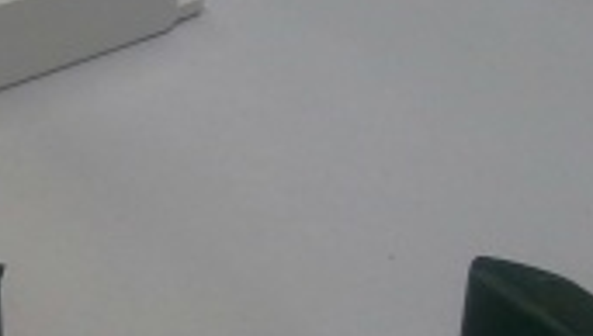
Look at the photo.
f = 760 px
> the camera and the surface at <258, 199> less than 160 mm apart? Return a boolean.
False
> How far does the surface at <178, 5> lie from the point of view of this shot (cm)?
29.6 cm from the camera.
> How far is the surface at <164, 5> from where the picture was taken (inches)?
11.4 in.
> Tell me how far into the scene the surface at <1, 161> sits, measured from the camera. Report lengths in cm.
Depth: 21.9 cm.
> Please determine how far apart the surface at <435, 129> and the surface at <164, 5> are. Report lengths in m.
About 0.109 m, straight-line.
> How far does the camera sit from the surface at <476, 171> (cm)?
Estimated at 26.8 cm.
